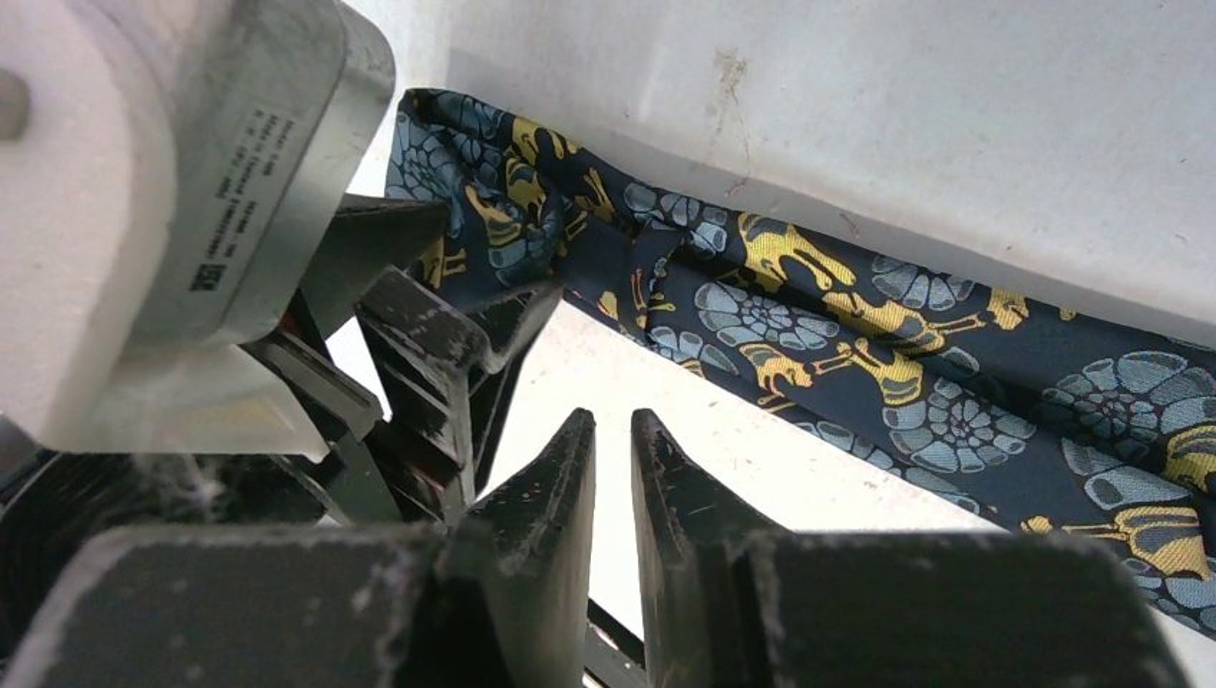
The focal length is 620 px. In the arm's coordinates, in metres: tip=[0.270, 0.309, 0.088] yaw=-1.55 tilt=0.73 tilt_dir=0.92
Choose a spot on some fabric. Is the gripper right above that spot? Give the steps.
Fabric: at (1027, 407)
Where the gripper would land: (727, 327)
Gap right in the image ≈ 0.083 m
Gap up in the image ≈ -0.008 m
Image right, in the arm's axes = (cos(yaw), sin(yaw)) = (cos(-1.55), sin(-1.55)) = (0.021, -1.000)
Image up, in the arm's axes = (-sin(yaw), cos(yaw)) = (1.000, 0.021)
Move = gap right · image right + gap up · image up = 0.083 · (0.021, -1.000) + (-0.008) · (1.000, 0.021) = (-0.006, -0.083) m
Target = tip + move = (0.270, 0.309) + (-0.006, -0.083) = (0.264, 0.226) m
Length of the move = √((-0.006)² + (-0.083)²) = 0.083 m
Lined up (within 0.02 m)? 0.083 ≥ 0.02, so no
